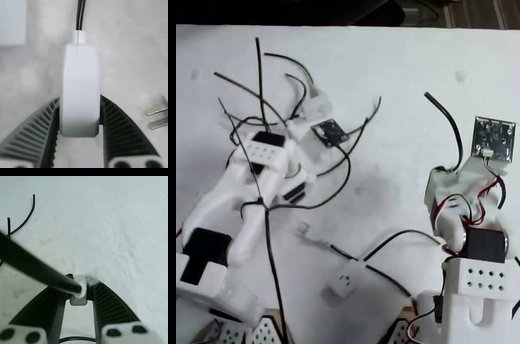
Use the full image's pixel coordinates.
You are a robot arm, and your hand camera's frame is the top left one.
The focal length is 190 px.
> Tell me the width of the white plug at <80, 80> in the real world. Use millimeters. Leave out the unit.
21
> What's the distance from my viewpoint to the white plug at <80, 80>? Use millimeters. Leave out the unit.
102
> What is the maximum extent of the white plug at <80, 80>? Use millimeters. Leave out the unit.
58
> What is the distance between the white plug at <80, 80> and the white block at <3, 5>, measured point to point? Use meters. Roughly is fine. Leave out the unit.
0.05
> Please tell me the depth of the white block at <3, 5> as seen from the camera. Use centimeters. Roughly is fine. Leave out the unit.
9
